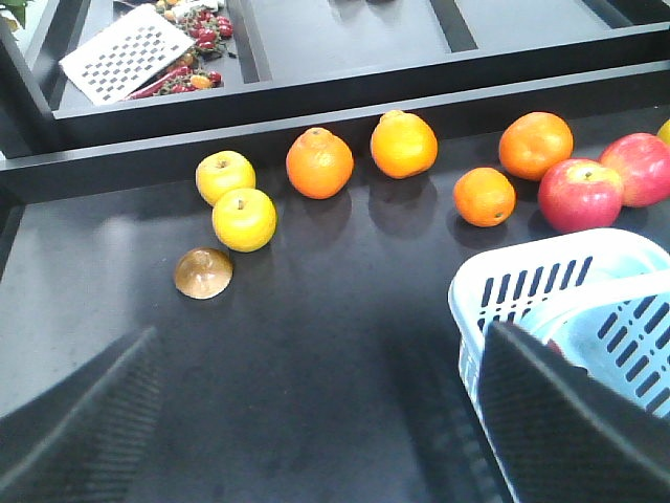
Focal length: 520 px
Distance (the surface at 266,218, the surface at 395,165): 19.2 cm
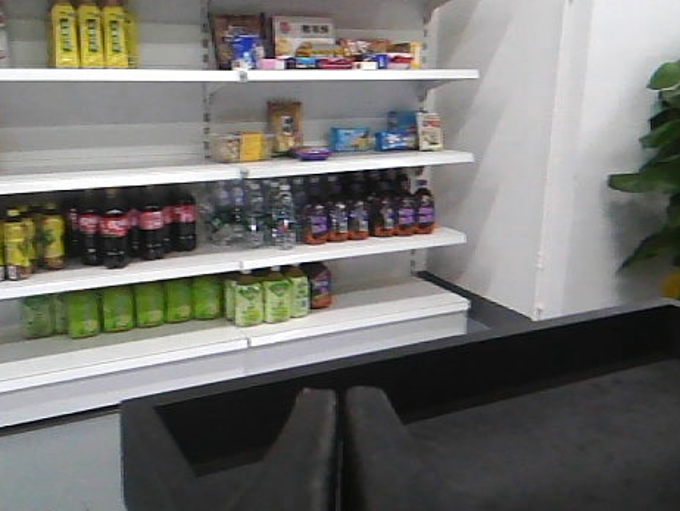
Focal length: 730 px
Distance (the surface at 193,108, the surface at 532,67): 117.8 cm
